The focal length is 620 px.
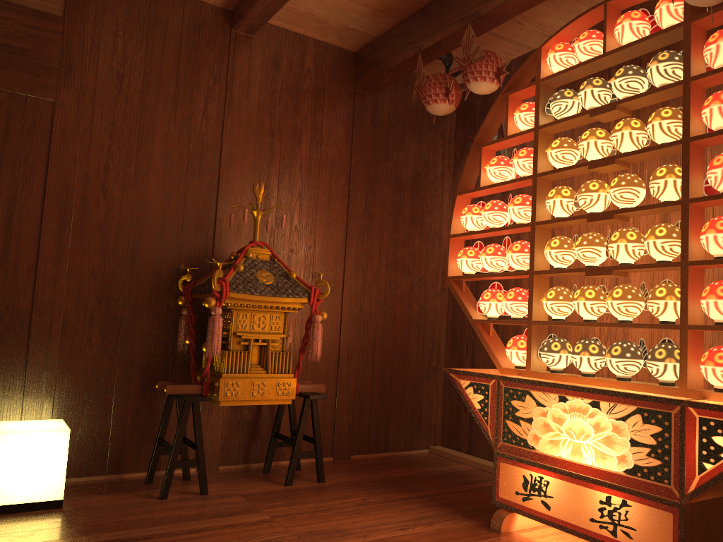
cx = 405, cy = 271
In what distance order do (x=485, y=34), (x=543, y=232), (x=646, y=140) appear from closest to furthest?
(x=646, y=140) → (x=543, y=232) → (x=485, y=34)

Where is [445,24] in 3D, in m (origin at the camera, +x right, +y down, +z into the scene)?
(0.21, -1.26, 3.17)

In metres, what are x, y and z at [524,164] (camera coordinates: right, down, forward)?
(0.55, -0.49, 2.88)

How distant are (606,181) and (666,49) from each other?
68 cm

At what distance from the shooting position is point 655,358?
7.28 feet

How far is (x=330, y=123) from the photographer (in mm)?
3816

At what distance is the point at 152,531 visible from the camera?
2.33 meters

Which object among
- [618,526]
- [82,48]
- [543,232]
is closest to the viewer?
[618,526]

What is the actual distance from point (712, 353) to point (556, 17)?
7.03 feet

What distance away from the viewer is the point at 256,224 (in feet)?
10.4

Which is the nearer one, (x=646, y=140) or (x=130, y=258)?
(x=646, y=140)

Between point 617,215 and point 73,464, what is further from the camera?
point 73,464

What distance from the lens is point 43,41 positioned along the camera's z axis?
2.96m

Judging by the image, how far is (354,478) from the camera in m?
3.29

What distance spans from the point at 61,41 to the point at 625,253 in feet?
9.10

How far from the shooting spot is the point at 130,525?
2.38 m

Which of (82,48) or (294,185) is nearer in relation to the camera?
(82,48)

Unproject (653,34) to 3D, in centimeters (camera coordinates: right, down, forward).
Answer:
(94, -90, 237)

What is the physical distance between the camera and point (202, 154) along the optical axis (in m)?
3.36

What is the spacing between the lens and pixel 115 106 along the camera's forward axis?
313 centimetres

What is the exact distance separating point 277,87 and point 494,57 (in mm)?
1412

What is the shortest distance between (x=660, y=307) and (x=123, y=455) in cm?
257

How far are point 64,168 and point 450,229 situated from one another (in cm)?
191
